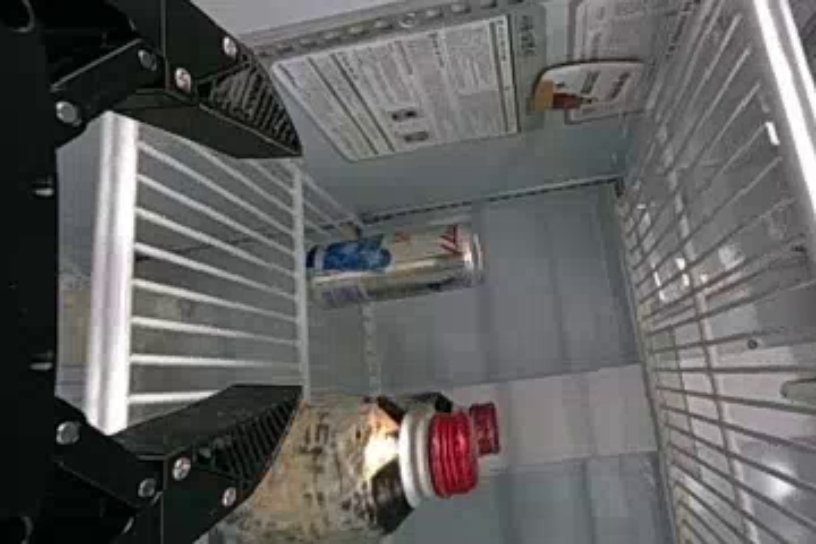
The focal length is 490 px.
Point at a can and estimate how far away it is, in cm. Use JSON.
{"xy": [393, 266], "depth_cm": 37.1}
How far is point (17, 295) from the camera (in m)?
0.075
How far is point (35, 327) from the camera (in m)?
0.078
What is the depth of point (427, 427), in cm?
23.2
